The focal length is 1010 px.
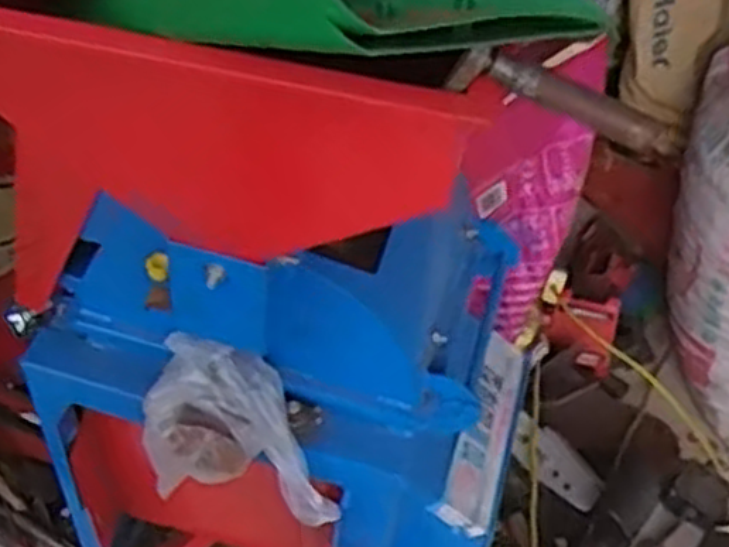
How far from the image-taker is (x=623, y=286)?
5.622 feet

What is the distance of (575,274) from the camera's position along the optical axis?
1729 mm

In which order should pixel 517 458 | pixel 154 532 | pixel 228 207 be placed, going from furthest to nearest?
pixel 517 458 > pixel 154 532 > pixel 228 207

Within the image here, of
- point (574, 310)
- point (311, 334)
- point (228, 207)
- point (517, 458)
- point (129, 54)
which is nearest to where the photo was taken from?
point (129, 54)

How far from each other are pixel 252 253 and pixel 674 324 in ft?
3.574

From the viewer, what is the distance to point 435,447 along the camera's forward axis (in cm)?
98.9

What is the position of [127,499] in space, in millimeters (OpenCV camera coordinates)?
(-310, 296, 1313)

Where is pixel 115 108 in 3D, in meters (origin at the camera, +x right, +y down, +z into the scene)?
(-0.165, -0.109, 0.655)

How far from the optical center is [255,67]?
1.860 feet

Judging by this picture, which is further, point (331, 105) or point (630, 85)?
point (630, 85)

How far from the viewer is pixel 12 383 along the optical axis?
1393mm

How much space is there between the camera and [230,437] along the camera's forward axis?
88.2cm

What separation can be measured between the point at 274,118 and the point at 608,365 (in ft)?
3.958

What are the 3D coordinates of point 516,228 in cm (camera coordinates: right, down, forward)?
(20.1, -6.1, 138.6)

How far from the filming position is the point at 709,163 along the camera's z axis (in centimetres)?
148.2

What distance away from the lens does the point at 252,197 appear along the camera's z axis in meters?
0.716

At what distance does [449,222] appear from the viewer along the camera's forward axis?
3.313ft

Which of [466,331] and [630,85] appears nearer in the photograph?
[466,331]

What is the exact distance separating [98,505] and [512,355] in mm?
565

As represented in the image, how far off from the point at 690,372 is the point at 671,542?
1.225 feet

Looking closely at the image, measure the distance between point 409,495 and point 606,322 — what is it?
2.500 ft

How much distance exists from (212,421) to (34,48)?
0.396m
